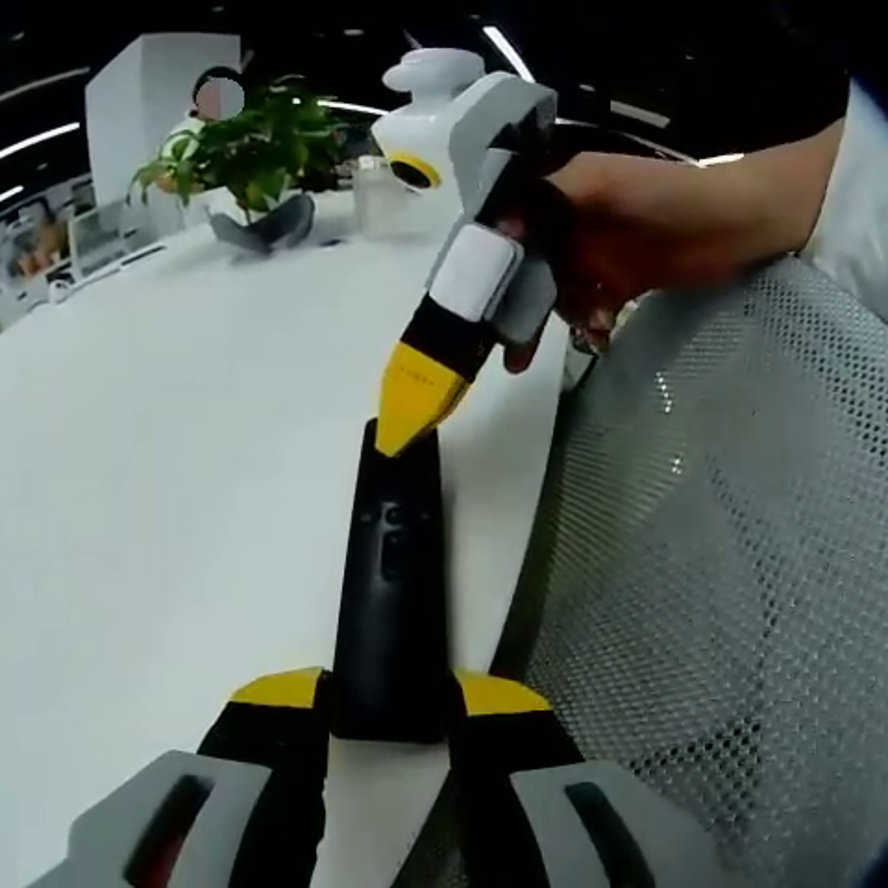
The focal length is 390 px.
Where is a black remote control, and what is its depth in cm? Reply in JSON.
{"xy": [393, 685], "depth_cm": 11.0}
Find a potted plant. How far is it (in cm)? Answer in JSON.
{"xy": [276, 148], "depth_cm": 44.9}
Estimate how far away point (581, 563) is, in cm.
15.5
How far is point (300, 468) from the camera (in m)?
0.198
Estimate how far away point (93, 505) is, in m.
0.180
